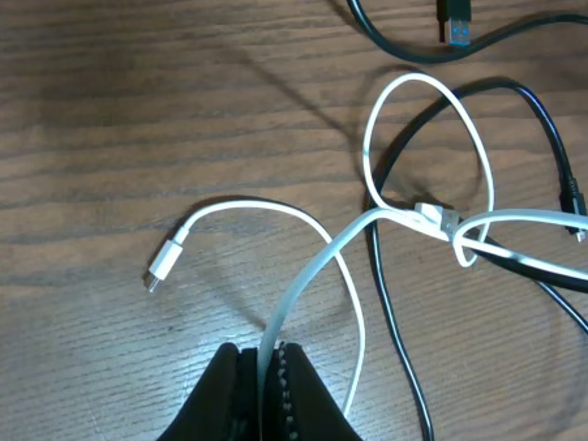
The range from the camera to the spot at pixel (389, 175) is 22 centimeters.
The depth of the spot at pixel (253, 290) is 20 centimeters.
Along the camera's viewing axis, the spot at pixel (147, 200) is 19 centimeters out.
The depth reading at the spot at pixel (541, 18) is 24 centimeters.
